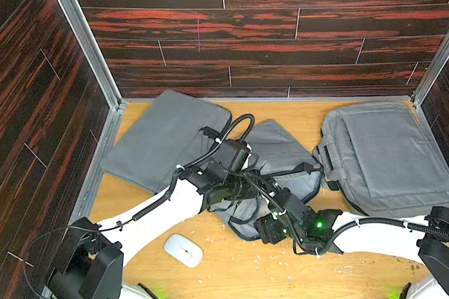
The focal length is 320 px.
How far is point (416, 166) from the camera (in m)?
0.95
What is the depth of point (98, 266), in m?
0.41
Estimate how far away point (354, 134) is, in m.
1.03
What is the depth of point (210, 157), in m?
0.66
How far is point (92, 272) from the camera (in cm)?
41.7
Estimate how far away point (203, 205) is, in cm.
58.7
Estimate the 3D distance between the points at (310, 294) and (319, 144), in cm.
46.7
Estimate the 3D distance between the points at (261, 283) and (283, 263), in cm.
7.6
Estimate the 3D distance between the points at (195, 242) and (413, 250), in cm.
57.7
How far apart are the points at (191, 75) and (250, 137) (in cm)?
31.4
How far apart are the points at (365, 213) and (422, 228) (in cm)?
41.1
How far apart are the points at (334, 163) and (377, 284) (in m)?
0.35
